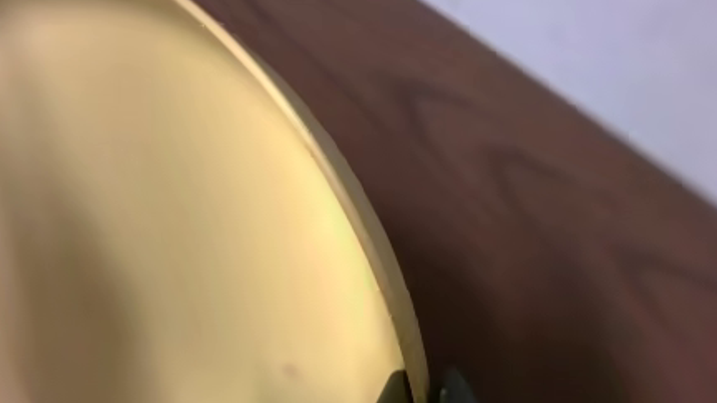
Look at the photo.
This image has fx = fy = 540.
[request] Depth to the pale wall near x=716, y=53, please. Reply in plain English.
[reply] The z-distance from the camera to the pale wall near x=716, y=53 is 318 millimetres.
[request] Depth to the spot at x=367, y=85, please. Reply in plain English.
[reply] The z-distance from the camera to the spot at x=367, y=85 is 386 millimetres.
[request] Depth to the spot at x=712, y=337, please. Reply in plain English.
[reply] The z-distance from the camera to the spot at x=712, y=337 is 312 millimetres.
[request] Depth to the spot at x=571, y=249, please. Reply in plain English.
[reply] The z-distance from the camera to the spot at x=571, y=249 is 334 millimetres.
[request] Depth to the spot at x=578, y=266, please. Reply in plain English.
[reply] The z-distance from the camera to the spot at x=578, y=266 is 327 millimetres.
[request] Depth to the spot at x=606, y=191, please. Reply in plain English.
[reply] The z-distance from the camera to the spot at x=606, y=191 is 366 millimetres.
